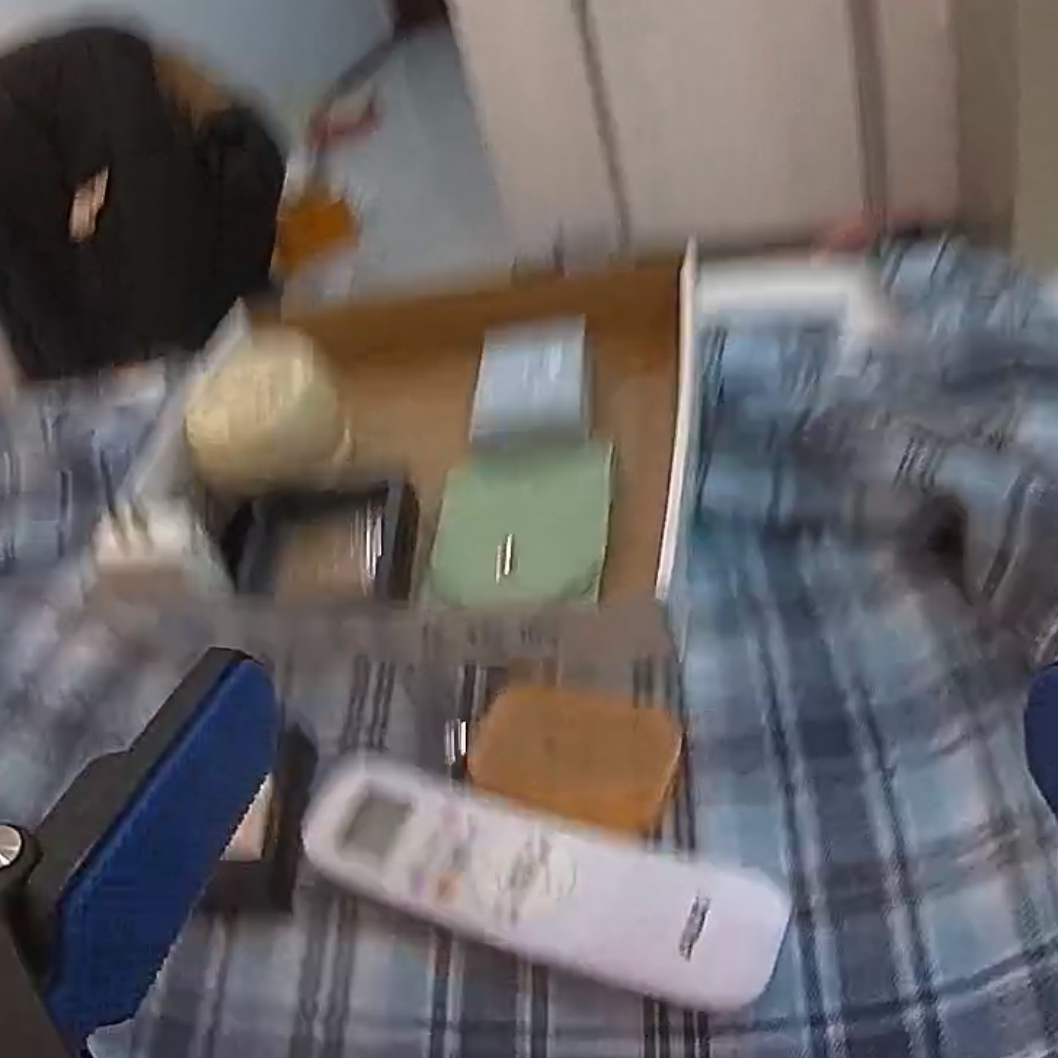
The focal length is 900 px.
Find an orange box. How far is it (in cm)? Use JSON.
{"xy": [577, 757], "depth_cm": 24.9}
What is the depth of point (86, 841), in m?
0.063
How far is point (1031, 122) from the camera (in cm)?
116.1
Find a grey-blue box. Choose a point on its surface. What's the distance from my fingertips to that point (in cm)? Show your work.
Where the fingertips would meet: pixel (651, 646), depth: about 12.9 cm
Grey-blue box: pixel (529, 383), depth: about 37.4 cm
Forward = object depth - fingertip depth = 37.4 - 12.9 = 24.5 cm
Right of the fingertips: about -4.9 cm
Down from the fingertips: about -4.3 cm
Distance = sqrt(forward^2 + right^2 + down^2) = sqrt(24.5^2 + (-4.9)^2 + (-4.3)^2) = 25.4 cm
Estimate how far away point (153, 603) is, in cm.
29.9
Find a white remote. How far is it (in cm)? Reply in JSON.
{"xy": [547, 878], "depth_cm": 21.9}
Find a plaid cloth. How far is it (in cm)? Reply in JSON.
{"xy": [940, 885], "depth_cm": 21.1}
